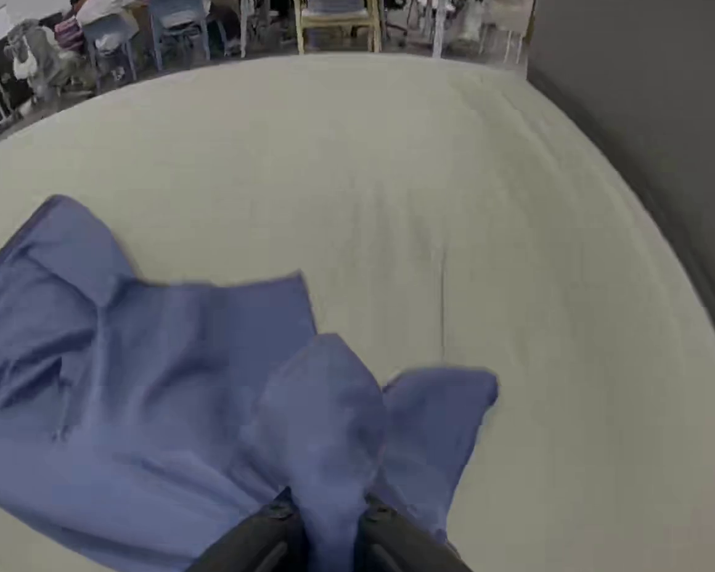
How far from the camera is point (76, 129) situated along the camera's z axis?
0.643m

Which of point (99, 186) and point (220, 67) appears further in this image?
point (220, 67)

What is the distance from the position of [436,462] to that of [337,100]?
23.26 inches

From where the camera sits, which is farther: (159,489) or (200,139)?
(200,139)

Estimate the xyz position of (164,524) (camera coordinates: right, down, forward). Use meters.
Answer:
(-0.097, 0.117, 0.129)

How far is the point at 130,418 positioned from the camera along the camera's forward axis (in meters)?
0.162

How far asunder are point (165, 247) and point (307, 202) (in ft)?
0.532

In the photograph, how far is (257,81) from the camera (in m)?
0.688

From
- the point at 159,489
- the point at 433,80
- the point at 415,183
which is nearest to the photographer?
the point at 159,489

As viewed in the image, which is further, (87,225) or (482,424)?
(87,225)

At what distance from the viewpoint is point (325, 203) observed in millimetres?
381

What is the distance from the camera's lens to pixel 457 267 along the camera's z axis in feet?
1.069

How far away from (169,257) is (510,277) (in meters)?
0.340

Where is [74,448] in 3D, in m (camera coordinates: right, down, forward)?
(-0.168, 0.090, 0.146)

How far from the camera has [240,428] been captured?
0.165 meters

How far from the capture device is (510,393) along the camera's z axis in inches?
9.65

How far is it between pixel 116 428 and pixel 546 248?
415 millimetres

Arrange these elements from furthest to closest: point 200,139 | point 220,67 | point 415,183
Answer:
point 220,67, point 200,139, point 415,183

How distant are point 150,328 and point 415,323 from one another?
7.91 inches

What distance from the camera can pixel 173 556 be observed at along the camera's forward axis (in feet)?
0.396

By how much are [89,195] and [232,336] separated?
0.429 meters

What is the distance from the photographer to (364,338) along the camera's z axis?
0.898ft

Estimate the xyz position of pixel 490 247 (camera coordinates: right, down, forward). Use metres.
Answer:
(0.136, -0.042, 0.345)
